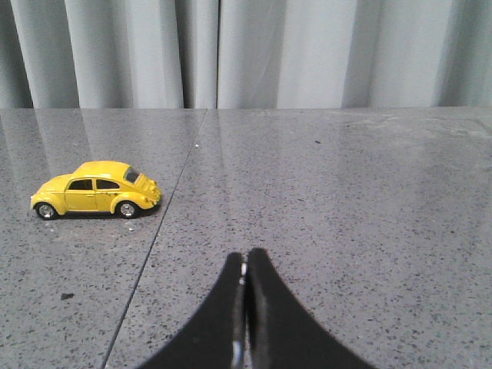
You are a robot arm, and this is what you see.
Measured at the fingertips, my distance to the car is 239 mm.
